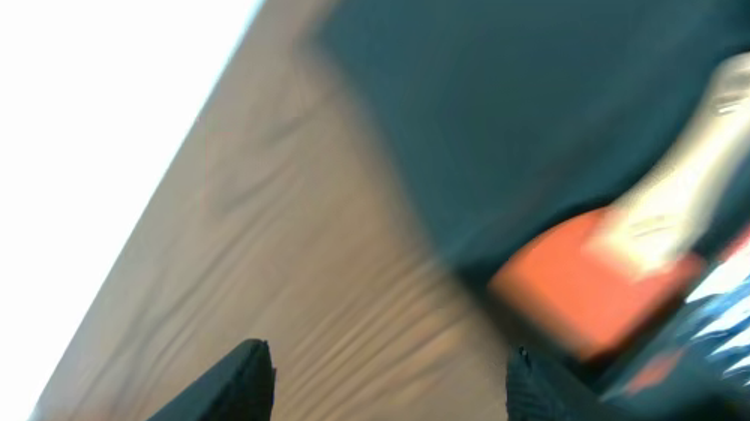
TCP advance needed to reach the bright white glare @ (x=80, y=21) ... 332 millimetres
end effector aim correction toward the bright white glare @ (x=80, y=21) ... 247 millimetres to the left, then 28 millimetres up
